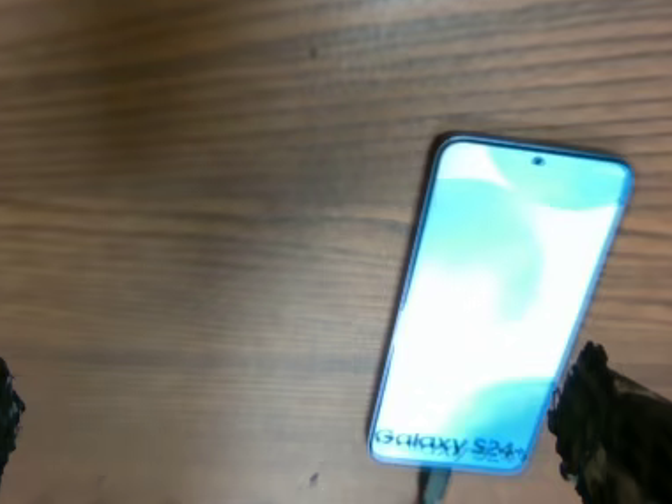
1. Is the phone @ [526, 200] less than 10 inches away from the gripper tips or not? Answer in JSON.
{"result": true}
